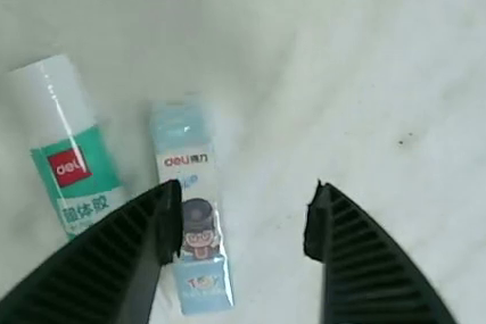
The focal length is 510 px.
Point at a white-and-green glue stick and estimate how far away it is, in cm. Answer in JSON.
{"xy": [66, 143], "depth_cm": 14.3}
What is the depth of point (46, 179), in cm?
14.5
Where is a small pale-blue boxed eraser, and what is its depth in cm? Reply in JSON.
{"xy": [195, 232], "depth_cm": 15.1}
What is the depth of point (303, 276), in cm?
16.7
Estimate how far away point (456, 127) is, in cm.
16.2
